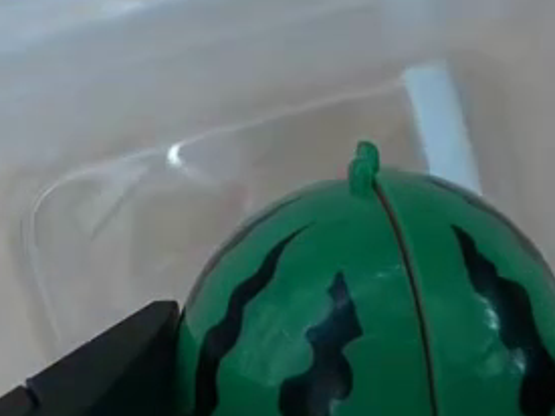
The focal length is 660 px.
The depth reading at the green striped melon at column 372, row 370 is eight centimetres.
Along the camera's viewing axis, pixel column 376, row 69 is seventeen centimetres out.
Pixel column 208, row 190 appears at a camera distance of eighteen centimetres.
